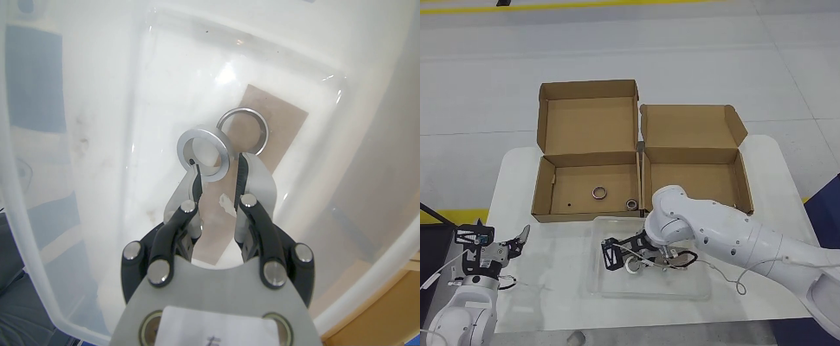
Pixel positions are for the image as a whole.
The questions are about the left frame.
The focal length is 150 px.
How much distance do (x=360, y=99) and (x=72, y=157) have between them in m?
0.278

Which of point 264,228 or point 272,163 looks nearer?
point 264,228

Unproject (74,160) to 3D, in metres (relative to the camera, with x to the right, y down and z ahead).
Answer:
(-0.149, -0.001, 0.148)

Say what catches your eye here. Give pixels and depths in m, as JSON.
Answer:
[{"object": "bin", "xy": [98, 82], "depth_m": 0.123}]

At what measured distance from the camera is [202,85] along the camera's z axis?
127 mm

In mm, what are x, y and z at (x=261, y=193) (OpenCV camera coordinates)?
(24, 20, 93)

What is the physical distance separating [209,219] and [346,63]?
20.6 cm

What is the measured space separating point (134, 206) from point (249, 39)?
0.206 m

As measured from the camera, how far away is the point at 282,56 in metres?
0.119

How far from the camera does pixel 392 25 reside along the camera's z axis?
110 mm

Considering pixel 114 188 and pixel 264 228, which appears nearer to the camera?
pixel 264 228

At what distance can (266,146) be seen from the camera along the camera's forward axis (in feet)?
0.490

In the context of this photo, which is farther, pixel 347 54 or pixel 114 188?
pixel 114 188

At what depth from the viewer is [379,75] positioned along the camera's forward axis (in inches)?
4.81

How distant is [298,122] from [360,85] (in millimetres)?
55

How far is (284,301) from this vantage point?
0.050 metres

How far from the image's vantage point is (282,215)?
7.31 inches

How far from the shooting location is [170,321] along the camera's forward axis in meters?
0.044
